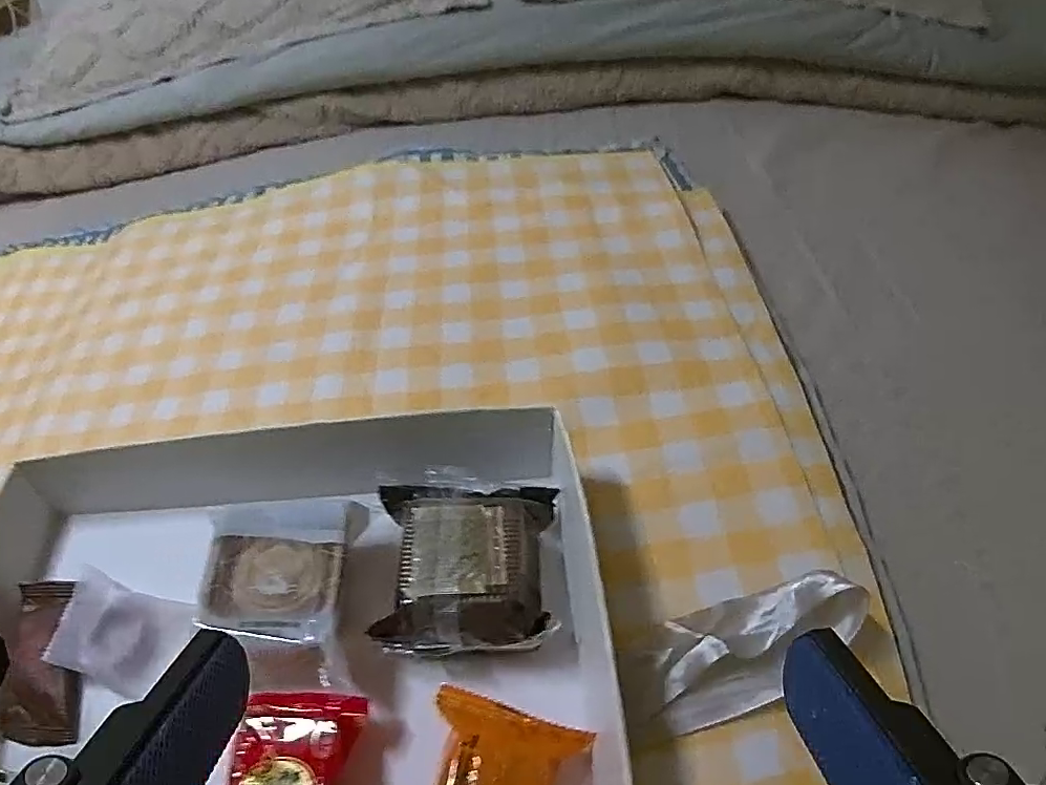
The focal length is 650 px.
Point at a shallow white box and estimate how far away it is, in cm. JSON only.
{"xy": [294, 462], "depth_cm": 30.8}
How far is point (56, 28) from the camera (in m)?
0.628
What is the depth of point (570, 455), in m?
0.275
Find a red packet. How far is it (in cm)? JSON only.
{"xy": [284, 782], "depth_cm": 20.7}
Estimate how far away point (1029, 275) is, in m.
0.431
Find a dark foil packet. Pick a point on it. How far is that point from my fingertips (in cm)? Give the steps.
Where the fingertips would meet: pixel (516, 625), depth ≈ 12.9 cm
Dark foil packet: pixel (467, 573), depth ≈ 25.7 cm
Forward = object depth - fingertip depth = 25.7 - 12.9 = 12.8 cm
Right of the fingertips ≈ -1.9 cm
Down from the fingertips ≈ 1.4 cm
Distance = √(forward² + right² + down²) = √(12.8² + (-1.9)² + 1.4²) = 13.0 cm
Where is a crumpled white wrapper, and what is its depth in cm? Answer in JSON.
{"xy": [756, 629], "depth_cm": 24.6}
